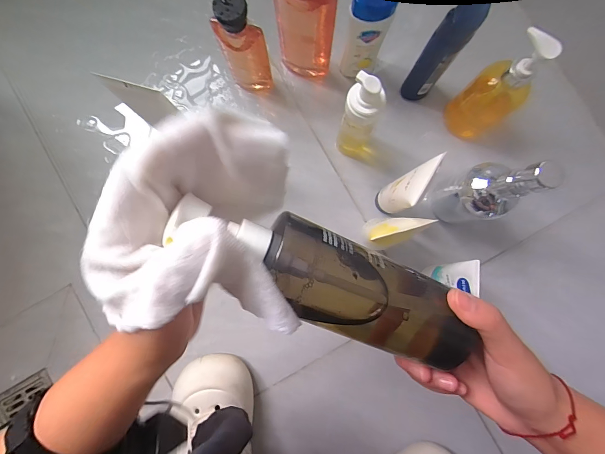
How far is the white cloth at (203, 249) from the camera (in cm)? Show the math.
Endpoints: (169, 118), (169, 321)
Actual size ≈ 11.4 cm
Size in the image = 321 - 118 = 203 px
Focal length ≈ 310 px
Distance = focal length × actual size / size in the image = 310 × 11.4 / 203 = 17.4 cm
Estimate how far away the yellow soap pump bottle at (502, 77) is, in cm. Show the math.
Endpoints: (453, 134), (554, 37)
Actual size ≈ 18.8 cm
Size in the image = √((554 - 453)² + (134 - 37)²) = 140 px
Distance = focal length × actual size / size in the image = 310 × 18.8 / 140 = 41.6 cm
